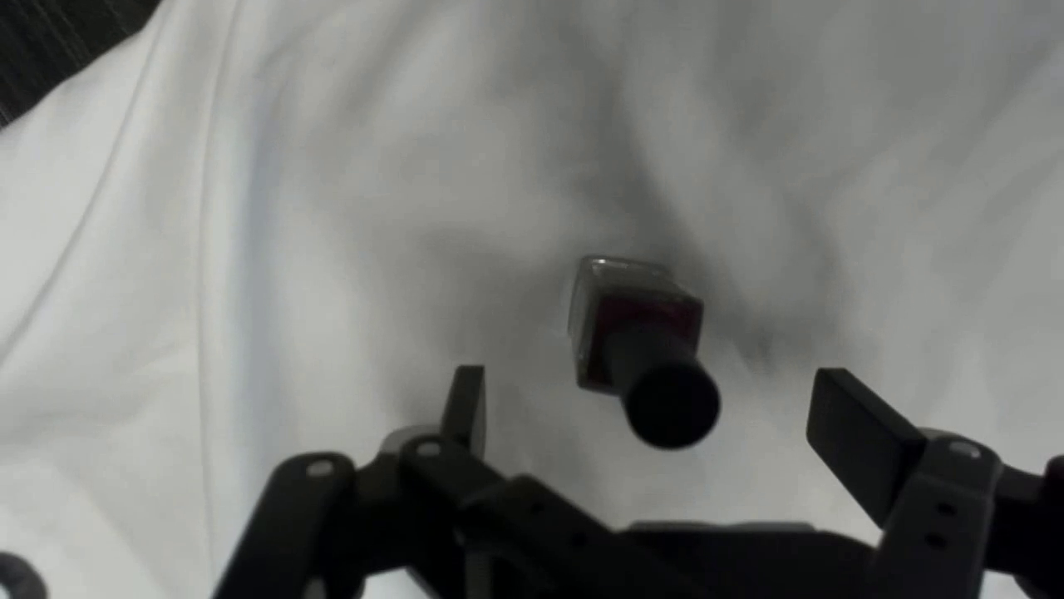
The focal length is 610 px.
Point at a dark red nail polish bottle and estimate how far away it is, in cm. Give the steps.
Position in the image: (640, 308)
Edges: (574, 363), (698, 341)
Size in the image = √((698 − 574)² + (363 − 341)²) = 126 px
True size ≈ 2.9 cm
Depth = focal length × true size / size in the image = 610 × 2.9 / 126 = 14.0 cm
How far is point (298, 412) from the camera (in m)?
0.191
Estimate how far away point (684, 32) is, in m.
0.166
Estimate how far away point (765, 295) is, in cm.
18.3
